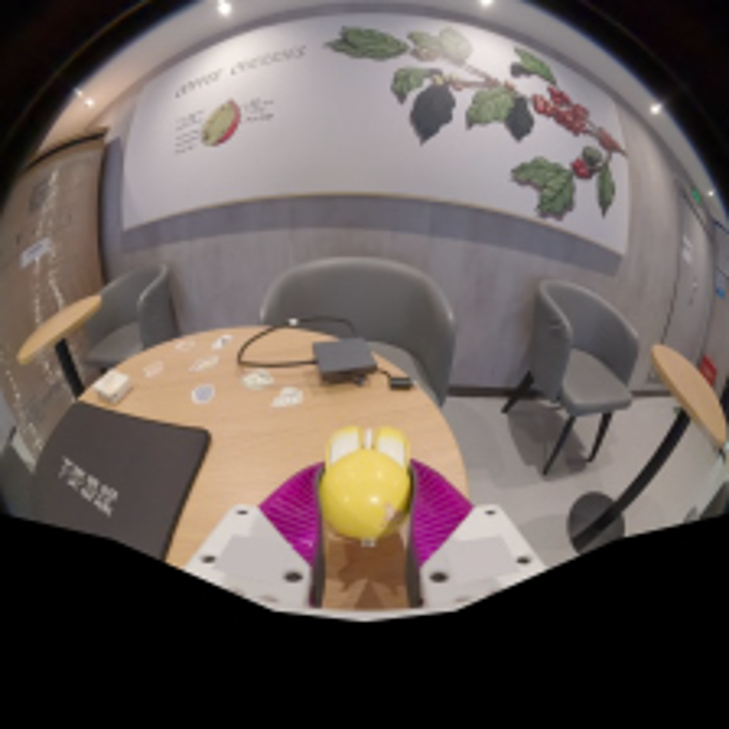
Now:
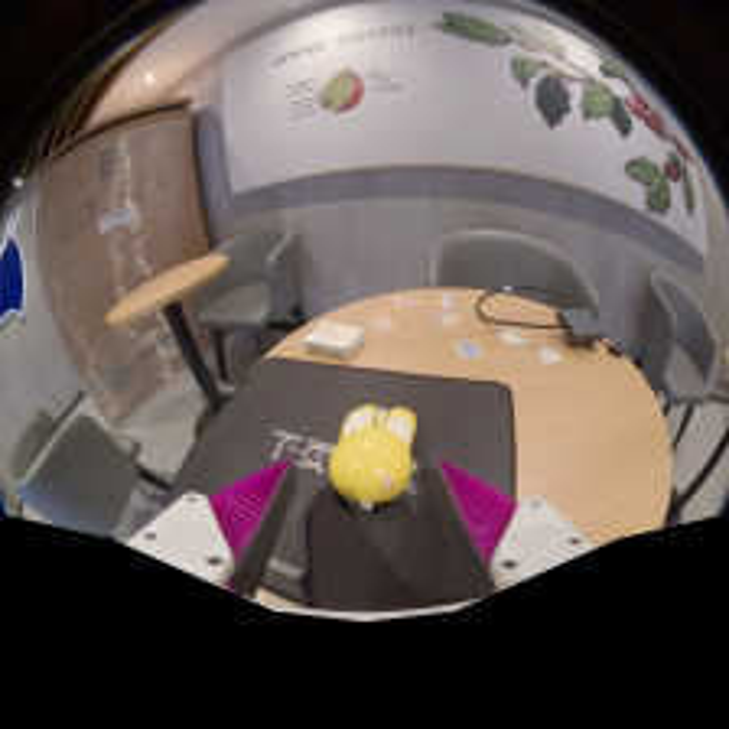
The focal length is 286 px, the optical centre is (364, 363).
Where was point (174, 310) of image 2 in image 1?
[62, 349]
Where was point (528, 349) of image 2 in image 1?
[266, 391]
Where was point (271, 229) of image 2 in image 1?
[151, 266]
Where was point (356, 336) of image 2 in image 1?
[121, 384]
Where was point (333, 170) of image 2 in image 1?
[204, 206]
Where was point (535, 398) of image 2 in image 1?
[237, 446]
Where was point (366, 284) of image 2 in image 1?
[233, 319]
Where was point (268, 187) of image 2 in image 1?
[151, 223]
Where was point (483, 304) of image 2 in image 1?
[253, 343]
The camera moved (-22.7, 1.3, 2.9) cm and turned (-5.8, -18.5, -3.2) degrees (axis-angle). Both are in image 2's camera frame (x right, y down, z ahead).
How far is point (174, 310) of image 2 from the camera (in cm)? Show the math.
Same point in image 1: (62, 349)
Lens distortion: too large to triangulate
Depth: about 90.6 cm
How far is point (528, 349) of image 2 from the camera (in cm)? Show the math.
Same point in image 1: (266, 391)
Lens distortion: too large to triangulate
Depth: about 33.4 cm
